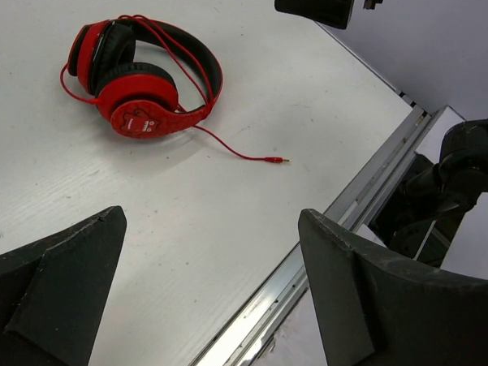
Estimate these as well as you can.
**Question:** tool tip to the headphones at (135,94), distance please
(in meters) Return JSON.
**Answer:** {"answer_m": 0.218}

